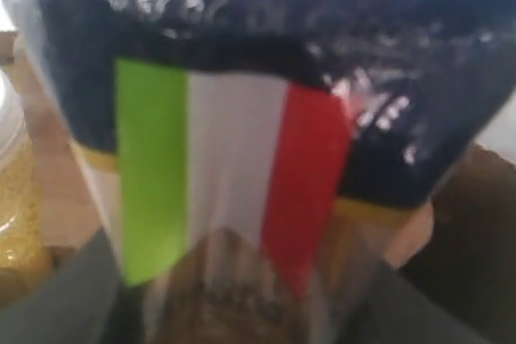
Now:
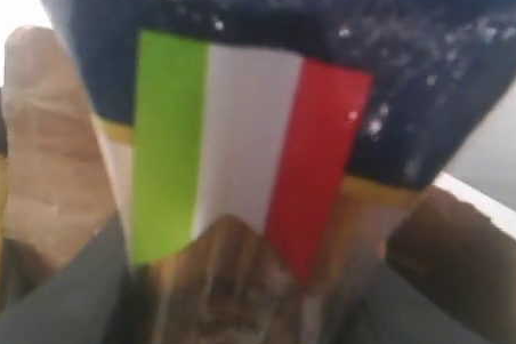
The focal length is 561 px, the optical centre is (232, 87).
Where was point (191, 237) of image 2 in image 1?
moved
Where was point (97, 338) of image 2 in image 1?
on the gripper
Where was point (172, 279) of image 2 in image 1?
moved
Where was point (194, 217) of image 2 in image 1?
moved
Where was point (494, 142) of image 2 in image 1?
out of view
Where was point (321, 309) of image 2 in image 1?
on the gripper
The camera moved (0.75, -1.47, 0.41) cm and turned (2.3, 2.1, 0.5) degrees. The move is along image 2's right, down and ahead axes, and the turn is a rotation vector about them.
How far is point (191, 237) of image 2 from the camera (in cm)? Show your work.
In image 1: it moved, so can't triangulate
Depth by eye ≈ 8.0 cm
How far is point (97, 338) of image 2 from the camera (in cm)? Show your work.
In image 1: it moves with the camera, so can't triangulate
Depth by eye ≈ 6.4 cm
